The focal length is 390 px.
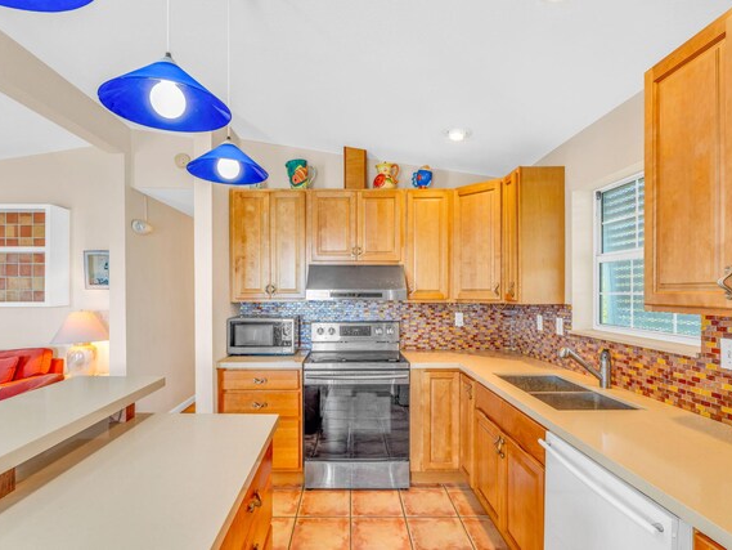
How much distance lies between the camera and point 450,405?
2.77 m

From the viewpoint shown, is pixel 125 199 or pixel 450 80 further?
pixel 125 199

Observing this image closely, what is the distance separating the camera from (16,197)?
3.62 meters

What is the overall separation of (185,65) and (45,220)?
235 centimetres

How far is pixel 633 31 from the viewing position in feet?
4.98

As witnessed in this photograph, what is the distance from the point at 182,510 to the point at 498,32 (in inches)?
77.5

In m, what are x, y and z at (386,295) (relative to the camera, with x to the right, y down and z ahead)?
(0.15, 0.15, 2.90)

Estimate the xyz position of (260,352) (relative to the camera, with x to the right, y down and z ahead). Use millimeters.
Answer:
(-812, 592, 2972)

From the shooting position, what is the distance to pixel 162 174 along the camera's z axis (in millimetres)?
3202

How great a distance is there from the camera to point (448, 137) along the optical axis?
2705mm

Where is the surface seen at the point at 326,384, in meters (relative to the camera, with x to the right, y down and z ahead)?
(-0.28, 0.77, 2.73)

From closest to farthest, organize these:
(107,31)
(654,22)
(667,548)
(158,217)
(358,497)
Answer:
(667,548)
(654,22)
(107,31)
(358,497)
(158,217)

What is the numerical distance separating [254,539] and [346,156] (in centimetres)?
267

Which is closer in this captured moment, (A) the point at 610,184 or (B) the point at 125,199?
(A) the point at 610,184

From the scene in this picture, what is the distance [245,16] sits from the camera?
5.78ft

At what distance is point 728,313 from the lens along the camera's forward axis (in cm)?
117

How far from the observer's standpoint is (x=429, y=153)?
10.1ft

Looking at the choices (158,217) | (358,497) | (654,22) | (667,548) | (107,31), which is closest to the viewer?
(667,548)

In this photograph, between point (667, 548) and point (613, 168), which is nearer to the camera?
point (667, 548)

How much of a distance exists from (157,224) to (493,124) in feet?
10.3

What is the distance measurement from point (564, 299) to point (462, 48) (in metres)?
1.67

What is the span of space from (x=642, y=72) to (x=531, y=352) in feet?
6.35

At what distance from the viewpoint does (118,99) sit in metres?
1.09
